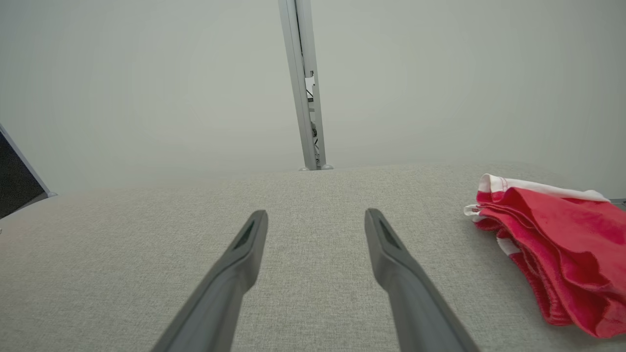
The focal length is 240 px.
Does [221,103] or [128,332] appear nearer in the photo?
[128,332]

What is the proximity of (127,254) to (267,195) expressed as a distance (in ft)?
0.613

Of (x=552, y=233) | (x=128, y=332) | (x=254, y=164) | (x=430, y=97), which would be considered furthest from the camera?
(x=254, y=164)

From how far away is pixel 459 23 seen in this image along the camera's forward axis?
1.731 ft

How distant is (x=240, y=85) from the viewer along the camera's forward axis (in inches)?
25.04

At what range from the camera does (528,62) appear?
550mm

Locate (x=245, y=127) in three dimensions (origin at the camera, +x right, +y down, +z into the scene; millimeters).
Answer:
(-193, -192, 693)

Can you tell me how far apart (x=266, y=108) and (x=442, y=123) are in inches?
18.90

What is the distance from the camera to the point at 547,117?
1.991 ft

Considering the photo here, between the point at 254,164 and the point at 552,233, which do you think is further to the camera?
the point at 254,164

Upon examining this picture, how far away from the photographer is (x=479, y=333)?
16.6 centimetres

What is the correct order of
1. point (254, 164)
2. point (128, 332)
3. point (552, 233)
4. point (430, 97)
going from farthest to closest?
point (254, 164)
point (430, 97)
point (128, 332)
point (552, 233)

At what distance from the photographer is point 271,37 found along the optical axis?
1.885ft

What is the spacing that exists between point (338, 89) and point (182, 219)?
0.495 meters

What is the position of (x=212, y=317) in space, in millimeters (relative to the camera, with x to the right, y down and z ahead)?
(-26, 31, 61)

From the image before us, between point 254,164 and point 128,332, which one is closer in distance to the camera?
point 128,332

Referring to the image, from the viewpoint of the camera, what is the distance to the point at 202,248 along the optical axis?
0.895 ft

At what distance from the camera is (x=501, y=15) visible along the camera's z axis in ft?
1.678

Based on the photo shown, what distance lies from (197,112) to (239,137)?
131mm

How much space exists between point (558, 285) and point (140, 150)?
0.950 meters

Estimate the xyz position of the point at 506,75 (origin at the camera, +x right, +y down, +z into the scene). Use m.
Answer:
(0.473, -0.291, 0.570)

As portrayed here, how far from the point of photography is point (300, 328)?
7.22 inches

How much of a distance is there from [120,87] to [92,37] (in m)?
0.128
